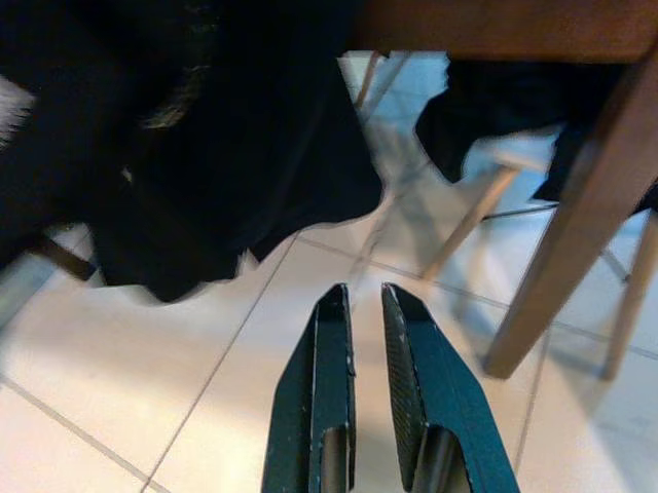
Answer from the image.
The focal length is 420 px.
Please give distance of the table leg at pixel (577,235) from the spot at (435,381). Use cm. Answer: 35
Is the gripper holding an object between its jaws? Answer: No, the space between the gripper's jaws is empty.
Report the depth value at the table leg at pixel (577,235). Use cm. Answer: 36
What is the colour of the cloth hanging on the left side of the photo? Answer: Black
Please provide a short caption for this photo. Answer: Gripper above a tiled floor near wooden furniture
